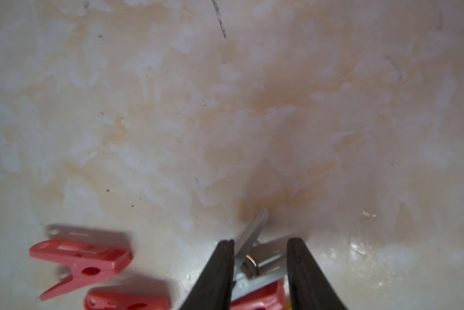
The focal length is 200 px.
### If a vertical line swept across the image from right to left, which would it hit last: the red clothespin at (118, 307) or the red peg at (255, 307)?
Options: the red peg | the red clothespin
the red clothespin

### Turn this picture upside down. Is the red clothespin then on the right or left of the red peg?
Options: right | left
right

